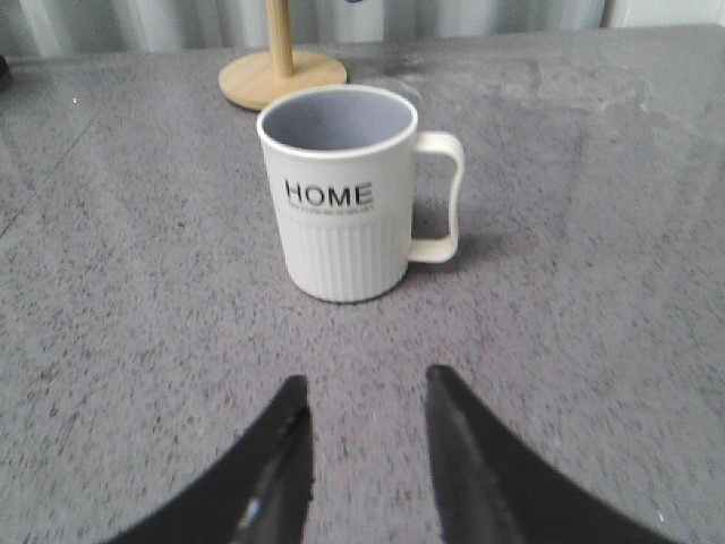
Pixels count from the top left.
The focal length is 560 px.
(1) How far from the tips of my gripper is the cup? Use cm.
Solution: 17.4
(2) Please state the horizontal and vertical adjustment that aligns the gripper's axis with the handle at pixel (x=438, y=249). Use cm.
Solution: right by 4.3, down by 4.1
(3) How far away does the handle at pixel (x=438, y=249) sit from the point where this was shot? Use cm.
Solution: 33.4
